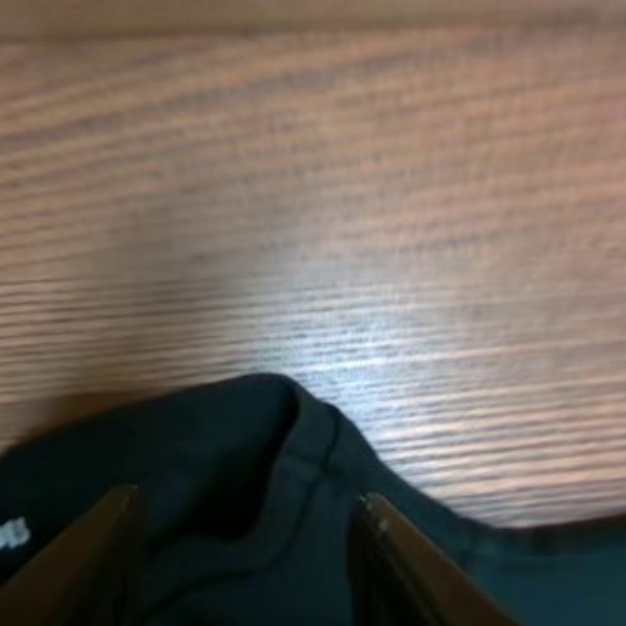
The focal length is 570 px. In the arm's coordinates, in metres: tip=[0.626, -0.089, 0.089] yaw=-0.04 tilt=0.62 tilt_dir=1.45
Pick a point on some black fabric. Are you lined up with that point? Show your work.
Black fabric: at (251, 463)
Spot straight below the gripper: (232, 463)
Offset right in the image ≈ 0.006 m
Offset up in the image ≈ 0.000 m
Image right, in the arm's axes = (cos(yaw), sin(yaw)) = (cos(-0.04), sin(-0.04)) = (0.999, -0.040)
Image up, in the arm's axes = (-sin(yaw), cos(yaw)) = (0.040, 0.999)
Move = offset right * image right + offset up * image up = 0.006 * (0.999, -0.040) + 0.000 * (0.040, 0.999) = (0.006, 0.000) m
Target = tip + move = (0.626, -0.089) + (0.006, 0.000) = (0.632, -0.089) m
Distance to move = sqrt(0.006^2 + 0.000^2) = 0.006 m
Lined up (within 0.02 m)? 0.006 < 0.02, so yes
